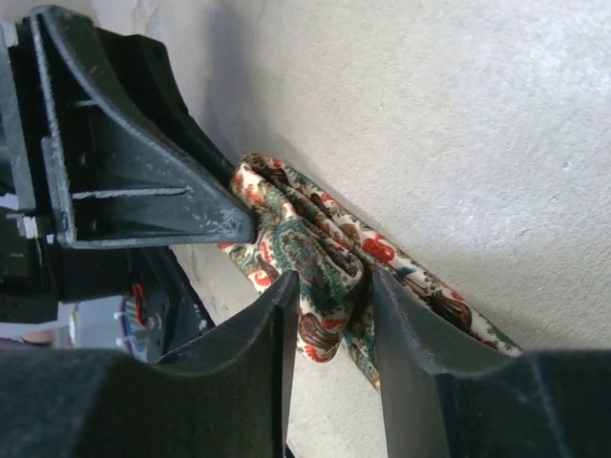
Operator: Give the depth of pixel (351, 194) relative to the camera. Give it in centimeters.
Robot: Approximately 16.6 cm.
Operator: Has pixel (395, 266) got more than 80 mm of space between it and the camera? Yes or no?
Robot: yes
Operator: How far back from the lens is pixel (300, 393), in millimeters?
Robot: Roughly 211 mm from the viewpoint.
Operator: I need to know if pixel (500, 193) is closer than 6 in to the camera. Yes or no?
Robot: yes
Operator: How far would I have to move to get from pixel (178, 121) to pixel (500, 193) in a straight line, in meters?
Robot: That's roughly 0.163 m.
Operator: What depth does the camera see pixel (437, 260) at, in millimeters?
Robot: 134 mm, roughly.
